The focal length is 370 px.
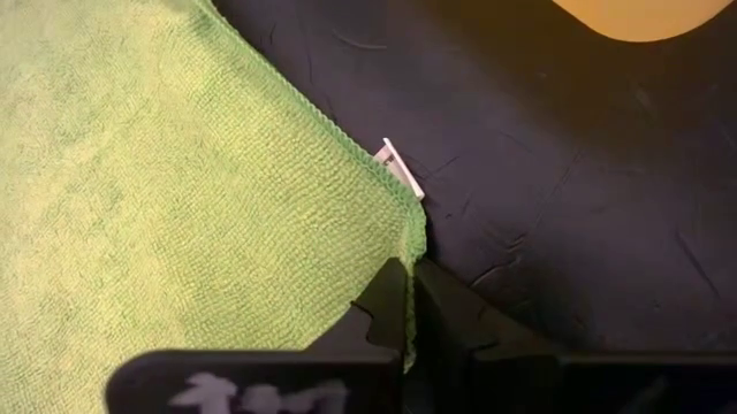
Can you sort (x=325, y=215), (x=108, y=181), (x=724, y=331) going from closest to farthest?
(x=724, y=331) → (x=325, y=215) → (x=108, y=181)

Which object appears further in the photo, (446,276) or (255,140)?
(255,140)

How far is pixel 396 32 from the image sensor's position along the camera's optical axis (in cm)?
12.9

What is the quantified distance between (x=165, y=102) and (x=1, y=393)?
0.138 metres

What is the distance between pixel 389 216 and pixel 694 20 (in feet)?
0.318

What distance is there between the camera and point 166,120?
0.149 metres

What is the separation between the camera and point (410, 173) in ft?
0.386

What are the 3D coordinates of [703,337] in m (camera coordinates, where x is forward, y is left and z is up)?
(0.086, -0.078, -0.030)

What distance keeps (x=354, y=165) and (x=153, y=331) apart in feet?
0.318

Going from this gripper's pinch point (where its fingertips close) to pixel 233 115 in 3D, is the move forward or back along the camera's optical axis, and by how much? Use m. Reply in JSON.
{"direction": "forward", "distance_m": 0.030}

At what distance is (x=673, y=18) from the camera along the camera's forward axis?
0.322ft

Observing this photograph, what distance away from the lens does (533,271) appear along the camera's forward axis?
3.96 inches

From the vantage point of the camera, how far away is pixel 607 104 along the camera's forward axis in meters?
0.102

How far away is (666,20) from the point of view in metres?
0.099

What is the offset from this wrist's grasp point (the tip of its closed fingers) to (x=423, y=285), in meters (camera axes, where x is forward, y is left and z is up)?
(-0.024, -0.002, 0.001)

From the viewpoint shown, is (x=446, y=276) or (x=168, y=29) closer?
(x=446, y=276)

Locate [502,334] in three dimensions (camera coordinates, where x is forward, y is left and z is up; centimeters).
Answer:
(6.1, -2.2, -2.0)

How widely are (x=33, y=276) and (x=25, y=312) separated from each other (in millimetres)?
15

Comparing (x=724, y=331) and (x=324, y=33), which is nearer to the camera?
(x=724, y=331)

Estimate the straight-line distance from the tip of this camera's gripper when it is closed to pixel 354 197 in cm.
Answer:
2.9

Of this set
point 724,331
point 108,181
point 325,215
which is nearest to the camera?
point 724,331

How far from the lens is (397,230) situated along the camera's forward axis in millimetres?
113

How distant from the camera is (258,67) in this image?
140 mm

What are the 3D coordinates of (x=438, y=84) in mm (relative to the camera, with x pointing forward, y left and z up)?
(120, -22, 41)

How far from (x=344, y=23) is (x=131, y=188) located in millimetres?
107

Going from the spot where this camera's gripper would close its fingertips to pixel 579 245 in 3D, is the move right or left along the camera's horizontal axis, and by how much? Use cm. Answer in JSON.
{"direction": "right", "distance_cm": 4.5}

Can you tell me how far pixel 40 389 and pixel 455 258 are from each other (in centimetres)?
17.3
